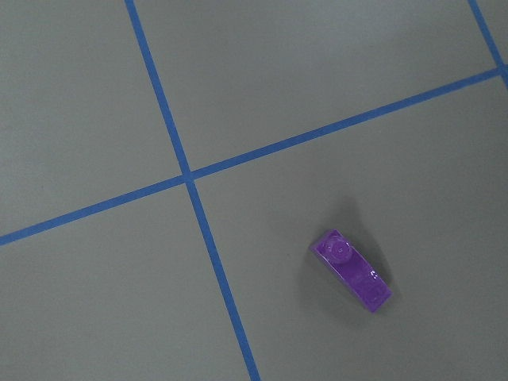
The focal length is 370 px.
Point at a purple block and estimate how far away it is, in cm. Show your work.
Position in the image: (332, 249)
Opposite edges: (322, 237), (384, 302)
Span in pixels = √((384 - 322)² + (302 - 237)²) = 90 px
Real span ≈ 9.4 cm
Depth = focal length × real span / span in pixels = 370 × 9.4 / 90 = 38.6 cm
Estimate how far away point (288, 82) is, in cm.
43.9
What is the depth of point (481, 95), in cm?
44.2
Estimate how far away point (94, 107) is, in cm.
43.0
